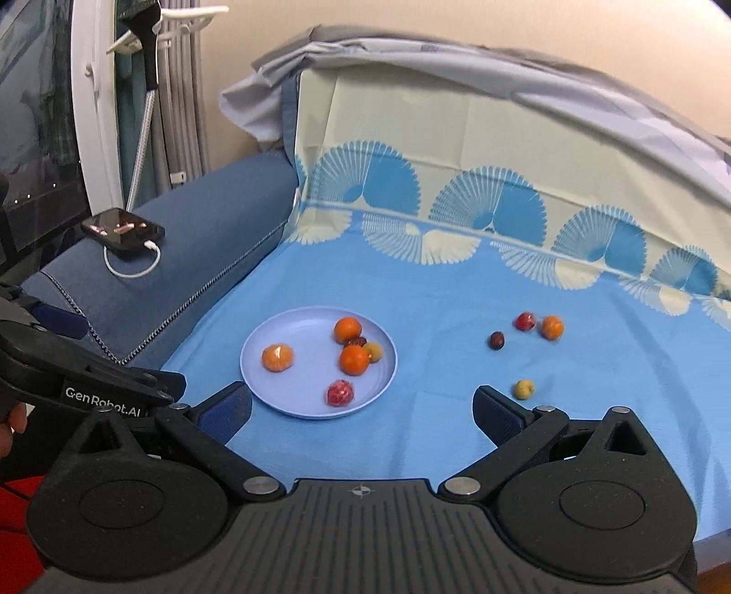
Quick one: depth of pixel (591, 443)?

64 millimeters or so.

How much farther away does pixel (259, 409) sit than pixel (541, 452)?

Depth difference is 301 millimeters.

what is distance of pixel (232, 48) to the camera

About 810 millimeters from the camera.

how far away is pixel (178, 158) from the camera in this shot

That's 847 millimeters.

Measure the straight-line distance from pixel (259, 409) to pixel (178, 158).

The distance is about 858 millimeters.

